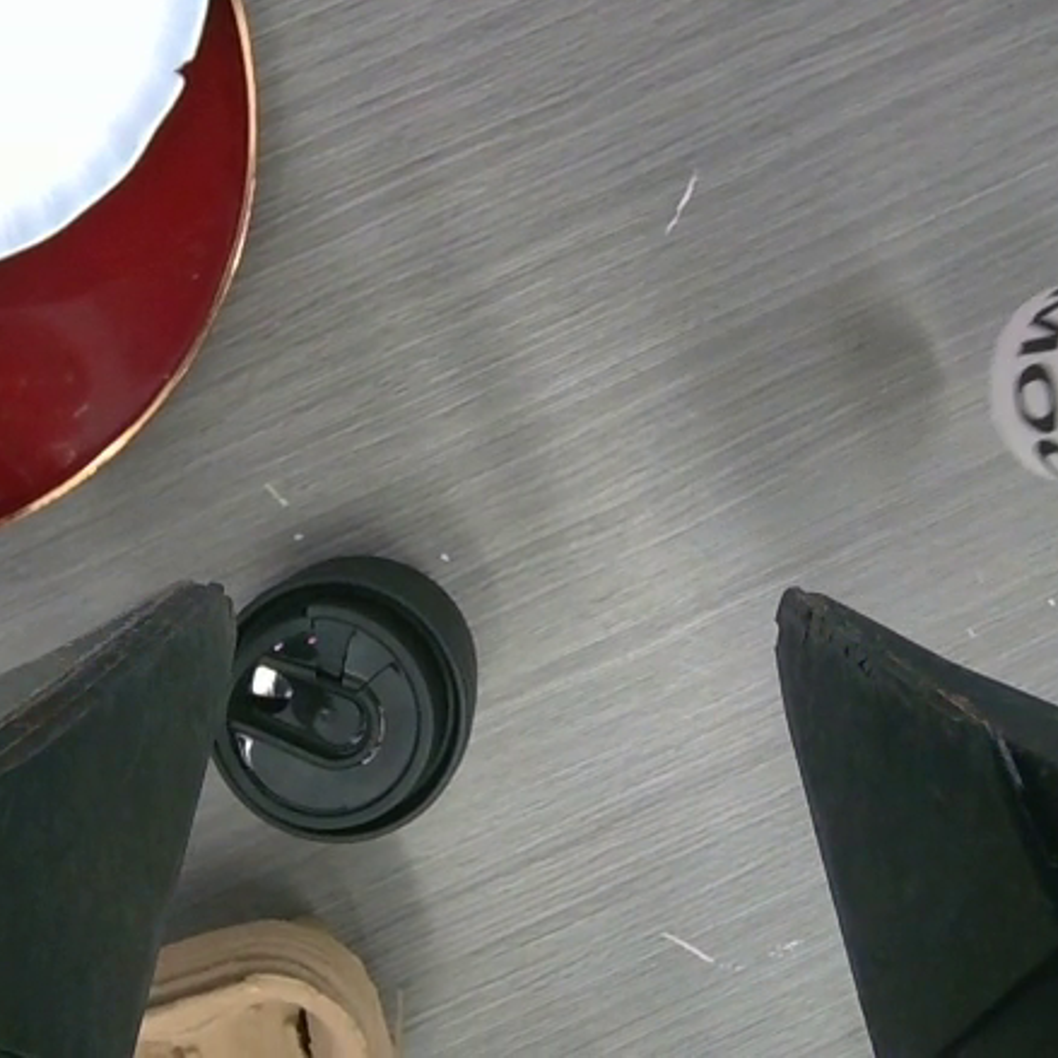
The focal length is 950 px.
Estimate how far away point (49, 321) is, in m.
0.341
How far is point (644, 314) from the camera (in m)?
0.356
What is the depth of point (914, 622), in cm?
37.2
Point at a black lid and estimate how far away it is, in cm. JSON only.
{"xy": [341, 697], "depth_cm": 29.8}
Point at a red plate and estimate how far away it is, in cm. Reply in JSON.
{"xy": [112, 312], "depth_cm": 34.1}
